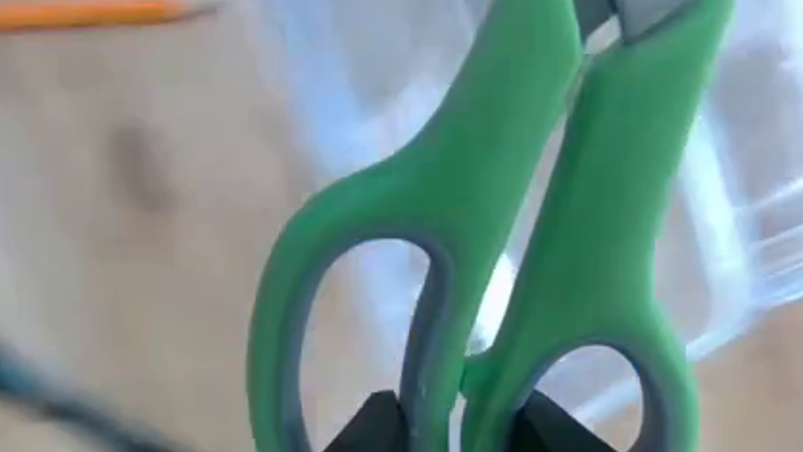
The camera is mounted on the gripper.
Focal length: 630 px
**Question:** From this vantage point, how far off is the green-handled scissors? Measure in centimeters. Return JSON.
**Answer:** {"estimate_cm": 8.9}

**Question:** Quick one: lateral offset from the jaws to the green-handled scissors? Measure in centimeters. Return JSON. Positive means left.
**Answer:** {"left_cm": 0.4}

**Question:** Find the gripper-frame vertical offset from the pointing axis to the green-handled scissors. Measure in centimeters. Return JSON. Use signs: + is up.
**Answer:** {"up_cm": 3.9}

